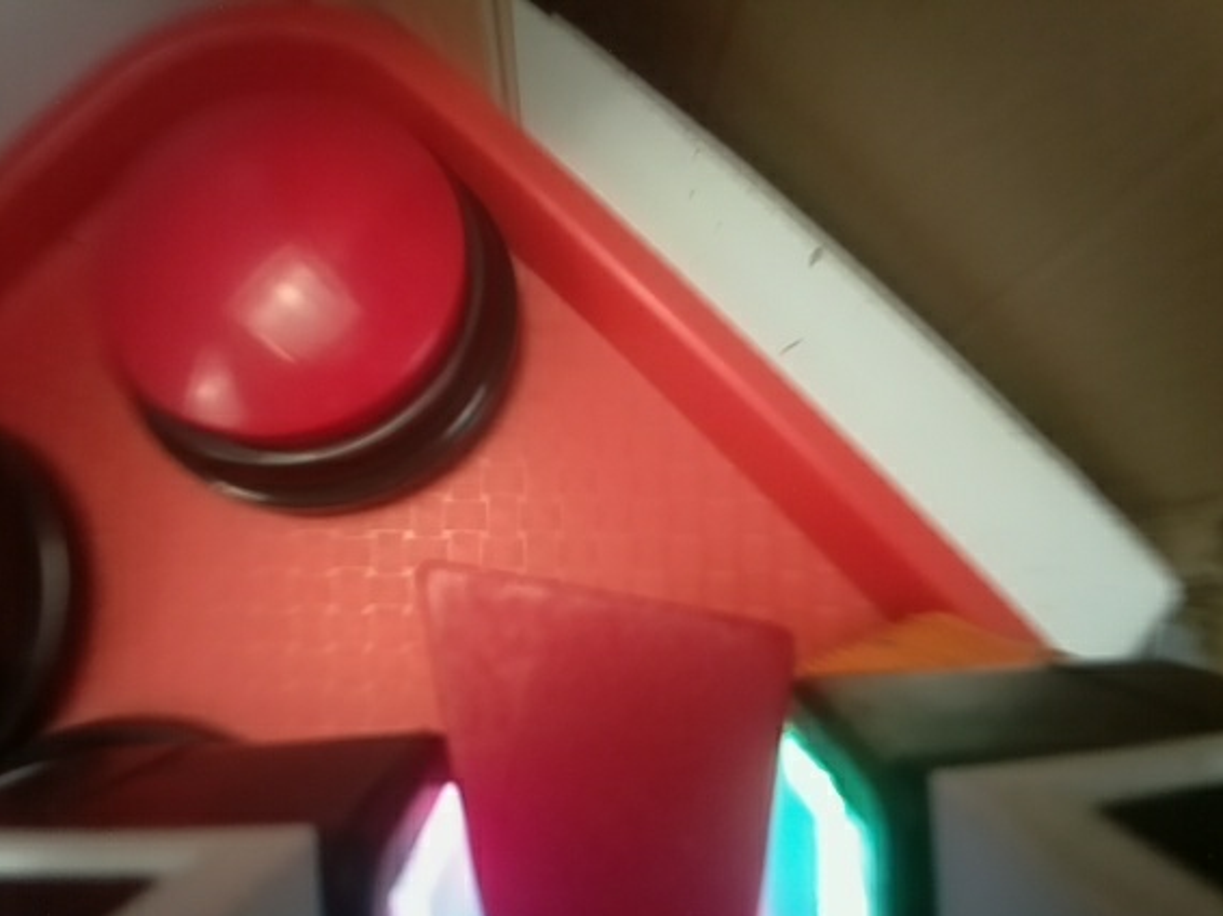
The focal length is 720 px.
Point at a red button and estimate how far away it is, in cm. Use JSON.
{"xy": [288, 258], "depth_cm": 13.0}
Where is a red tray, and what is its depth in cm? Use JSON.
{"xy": [651, 463], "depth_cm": 15.9}
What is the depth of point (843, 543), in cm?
15.3
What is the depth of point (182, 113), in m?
0.16
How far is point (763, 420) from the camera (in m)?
0.15
